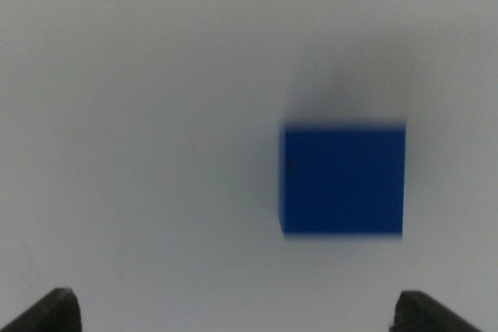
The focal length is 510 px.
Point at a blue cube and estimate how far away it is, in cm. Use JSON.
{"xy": [342, 160], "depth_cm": 21.3}
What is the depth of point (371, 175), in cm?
21.2
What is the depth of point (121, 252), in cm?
28.1
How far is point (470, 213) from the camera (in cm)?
26.5
